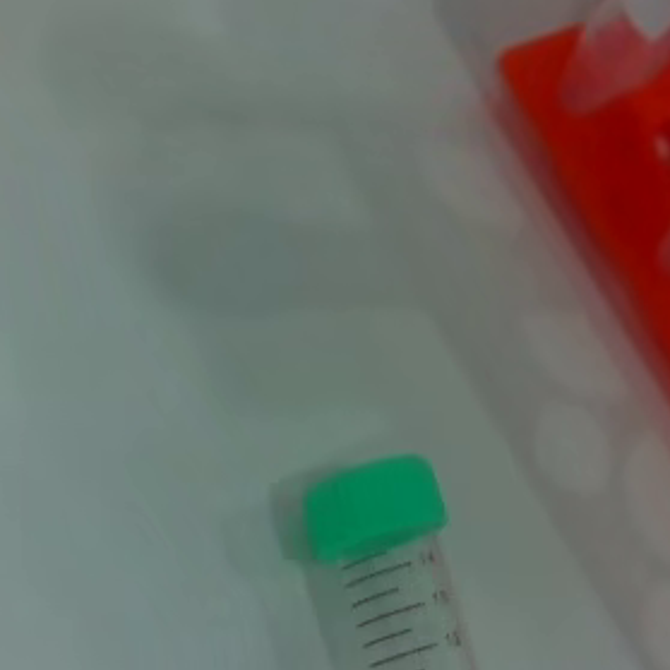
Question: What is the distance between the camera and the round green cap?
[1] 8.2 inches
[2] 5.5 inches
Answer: 1

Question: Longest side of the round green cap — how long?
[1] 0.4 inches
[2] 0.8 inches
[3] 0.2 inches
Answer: 2

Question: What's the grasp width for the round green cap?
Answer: 0.5 inches.

